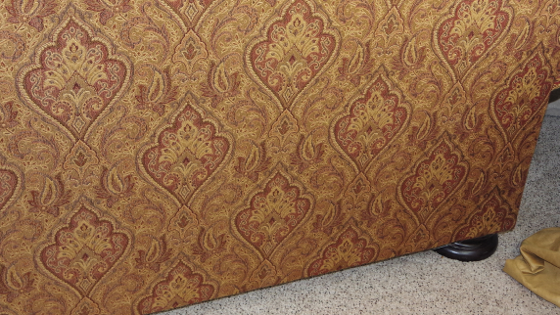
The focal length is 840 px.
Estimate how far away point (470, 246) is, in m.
1.851
